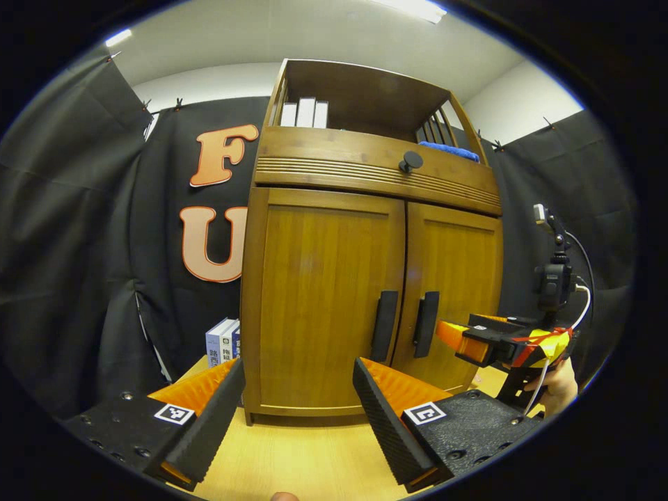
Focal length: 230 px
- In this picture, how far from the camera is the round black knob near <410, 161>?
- 35.0 cm
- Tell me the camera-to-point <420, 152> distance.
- 40.0 cm
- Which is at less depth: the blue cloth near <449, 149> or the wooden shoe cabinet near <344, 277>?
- the wooden shoe cabinet
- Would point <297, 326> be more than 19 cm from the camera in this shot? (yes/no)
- yes
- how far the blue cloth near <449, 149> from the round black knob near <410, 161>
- 20.7 cm
